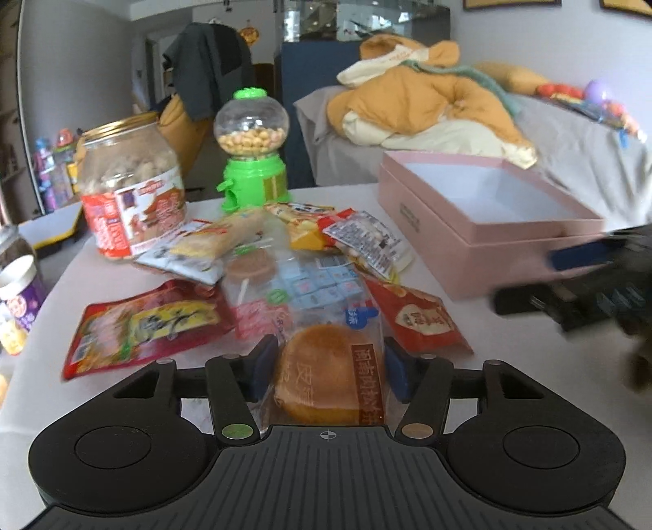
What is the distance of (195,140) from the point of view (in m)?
1.28

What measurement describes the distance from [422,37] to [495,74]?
0.85 m

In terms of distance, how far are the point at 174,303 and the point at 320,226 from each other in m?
0.12

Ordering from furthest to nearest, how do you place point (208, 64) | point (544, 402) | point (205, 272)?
1. point (208, 64)
2. point (205, 272)
3. point (544, 402)

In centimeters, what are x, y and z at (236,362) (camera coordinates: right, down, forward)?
(-3.0, 3.2, 9.8)

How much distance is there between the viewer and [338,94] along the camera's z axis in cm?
113.4

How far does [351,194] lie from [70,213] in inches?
30.10

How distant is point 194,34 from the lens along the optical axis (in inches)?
34.87

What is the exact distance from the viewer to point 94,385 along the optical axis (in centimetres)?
14.8

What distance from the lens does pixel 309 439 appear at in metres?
0.06

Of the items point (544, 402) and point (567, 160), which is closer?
point (544, 402)

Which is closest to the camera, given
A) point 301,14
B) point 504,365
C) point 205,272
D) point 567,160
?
point 504,365

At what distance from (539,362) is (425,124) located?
0.85 metres

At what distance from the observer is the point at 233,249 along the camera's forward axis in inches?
9.07

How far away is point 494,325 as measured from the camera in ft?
0.65

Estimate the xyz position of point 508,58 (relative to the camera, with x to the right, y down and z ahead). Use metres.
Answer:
(0.865, -1.000, 0.992)

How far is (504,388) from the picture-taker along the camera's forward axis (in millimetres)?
78

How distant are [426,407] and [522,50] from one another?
1579mm

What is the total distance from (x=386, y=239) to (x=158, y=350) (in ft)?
0.63

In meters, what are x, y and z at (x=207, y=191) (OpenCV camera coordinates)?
(-0.793, -0.519, 1.894)

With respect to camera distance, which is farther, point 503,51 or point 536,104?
point 503,51

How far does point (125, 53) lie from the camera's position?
2.98 meters

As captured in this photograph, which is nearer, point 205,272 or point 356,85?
point 205,272
